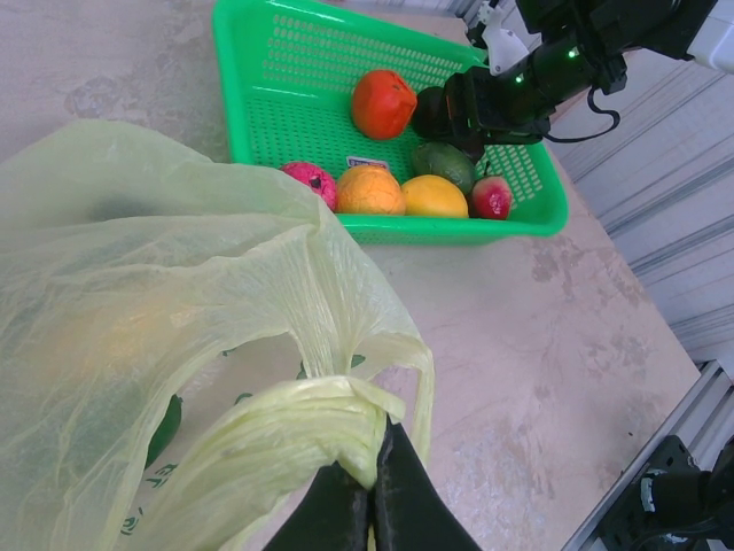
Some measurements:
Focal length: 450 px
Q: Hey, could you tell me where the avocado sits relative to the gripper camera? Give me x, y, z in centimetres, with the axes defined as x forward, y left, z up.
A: [50.1, -9.5, 12.1]
